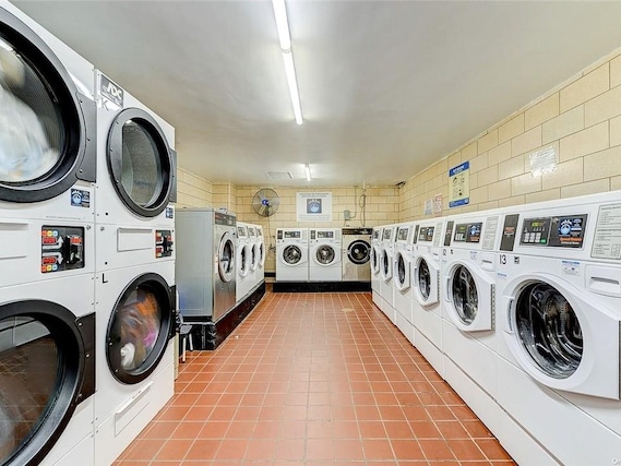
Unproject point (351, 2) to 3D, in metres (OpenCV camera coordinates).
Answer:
(0.21, -1.16, 1.44)

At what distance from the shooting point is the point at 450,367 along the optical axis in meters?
2.16

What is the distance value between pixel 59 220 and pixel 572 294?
2.00 meters

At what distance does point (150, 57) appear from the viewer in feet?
6.23

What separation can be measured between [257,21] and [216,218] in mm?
1879

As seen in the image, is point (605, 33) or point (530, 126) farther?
point (530, 126)

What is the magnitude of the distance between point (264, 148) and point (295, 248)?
8.17ft

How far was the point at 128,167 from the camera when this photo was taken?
5.47 ft

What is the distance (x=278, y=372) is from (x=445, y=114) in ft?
9.35

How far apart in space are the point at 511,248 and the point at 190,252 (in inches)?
105

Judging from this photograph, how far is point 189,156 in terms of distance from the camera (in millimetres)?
4334

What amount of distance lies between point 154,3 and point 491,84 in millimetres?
2320

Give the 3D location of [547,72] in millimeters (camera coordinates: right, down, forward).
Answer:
(1700, -1152, 2038)

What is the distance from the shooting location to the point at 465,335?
1920mm

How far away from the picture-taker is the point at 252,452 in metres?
1.55

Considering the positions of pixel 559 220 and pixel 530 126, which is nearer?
pixel 559 220

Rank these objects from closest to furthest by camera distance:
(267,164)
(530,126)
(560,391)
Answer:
1. (560,391)
2. (530,126)
3. (267,164)

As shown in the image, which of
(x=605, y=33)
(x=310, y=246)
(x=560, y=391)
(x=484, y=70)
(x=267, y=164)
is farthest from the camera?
(x=310, y=246)

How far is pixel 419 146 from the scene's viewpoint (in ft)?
12.5

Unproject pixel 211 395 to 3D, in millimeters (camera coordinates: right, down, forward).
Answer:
(-723, 1184, 2093)

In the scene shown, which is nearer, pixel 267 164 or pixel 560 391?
pixel 560 391

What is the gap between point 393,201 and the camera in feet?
22.2

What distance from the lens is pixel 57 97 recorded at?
3.76ft
